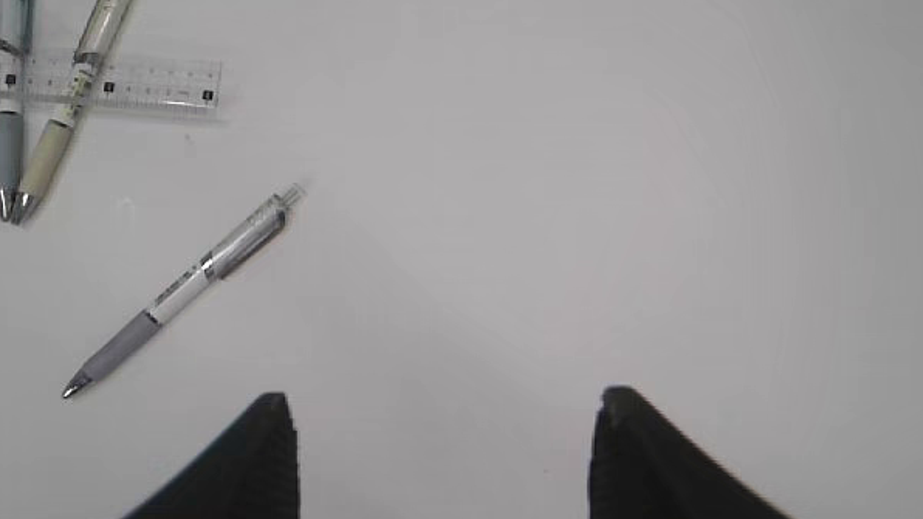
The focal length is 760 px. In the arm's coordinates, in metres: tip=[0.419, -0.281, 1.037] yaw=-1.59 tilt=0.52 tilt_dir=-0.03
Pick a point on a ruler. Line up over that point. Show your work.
Ruler: at (140, 84)
Going straight down, the gripper lands at: (427, 352)
Error right in the picture ≈ -0.147 m
Error up in the picture ≈ 0.137 m
Picture right, in the arm's axes = (cos(yaw), sin(yaw)) = (cos(-1.59), sin(-1.59)) = (-0.019, -1.000)
Picture up, in the arm's axes = (-sin(yaw), cos(yaw)) = (1.000, -0.019)
Move = error right · picture right + error up · picture up = -0.147 · (-0.019, -1.000) + 0.137 · (1.000, -0.019) = (0.140, 0.144) m
New position = tip + move = (0.419, -0.281) + (0.140, 0.144) = (0.559, -0.137) m
Length of the move = √(0.140² + 0.144²) = 0.201 m
Lined up already (within 0.02 m)? 0.201 ≥ 0.02, so no
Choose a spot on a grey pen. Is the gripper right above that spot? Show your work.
Grey pen: at (16, 2)
Going straight down, the gripper lands at: (427, 352)
Error right in the picture ≈ -0.212 m
Error up in the picture ≈ 0.182 m
Picture right, in the arm's axes = (cos(yaw), sin(yaw)) = (cos(-1.59), sin(-1.59)) = (-0.019, -1.000)
Picture up, in the arm's axes = (-sin(yaw), cos(yaw)) = (1.000, -0.019)
Move = error right · picture right + error up · picture up = -0.212 · (-0.019, -1.000) + 0.182 · (1.000, -0.019) = (0.186, 0.209) m
New position = tip + move = (0.419, -0.281) + (0.186, 0.209) = (0.605, -0.072) m
Length of the move = √(0.186² + 0.209²) = 0.280 m
Lined up (within 0.02 m)? 0.280 ≥ 0.02, so no
